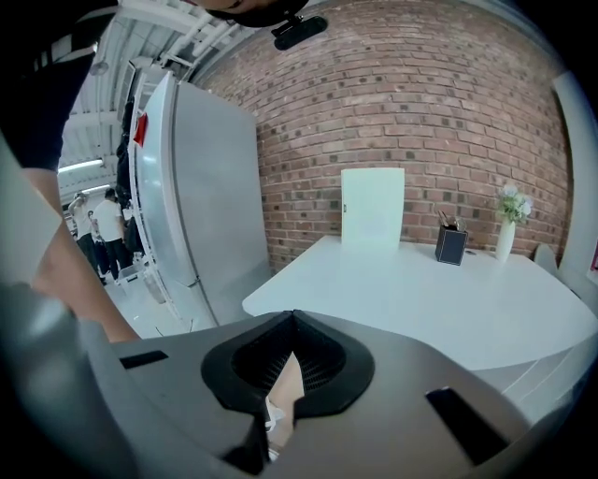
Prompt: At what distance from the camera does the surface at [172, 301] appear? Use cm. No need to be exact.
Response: About 69 cm from the camera.

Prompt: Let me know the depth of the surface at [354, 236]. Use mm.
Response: It's roughly 591 mm from the lens.

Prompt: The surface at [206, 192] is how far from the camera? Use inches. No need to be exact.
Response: Roughly 19 in from the viewpoint.

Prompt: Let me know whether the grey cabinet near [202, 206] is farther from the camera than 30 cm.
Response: Yes

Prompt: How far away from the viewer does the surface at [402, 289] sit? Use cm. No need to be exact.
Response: I'd estimate 29 cm.

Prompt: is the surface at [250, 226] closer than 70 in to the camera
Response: Yes

